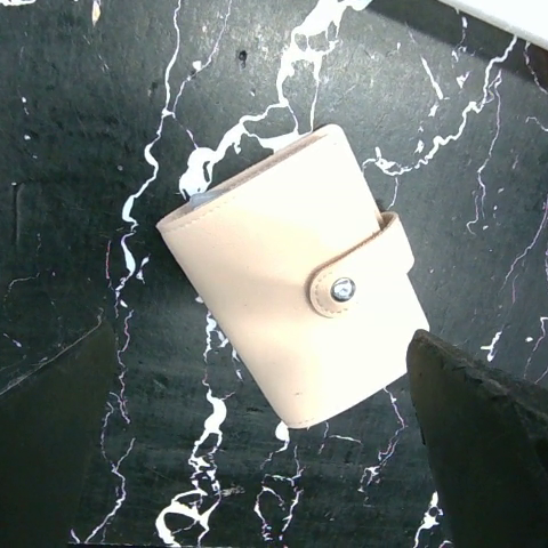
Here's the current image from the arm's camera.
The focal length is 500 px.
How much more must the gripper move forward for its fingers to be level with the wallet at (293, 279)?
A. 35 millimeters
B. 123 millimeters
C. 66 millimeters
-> A.
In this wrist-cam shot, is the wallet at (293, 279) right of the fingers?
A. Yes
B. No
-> A.
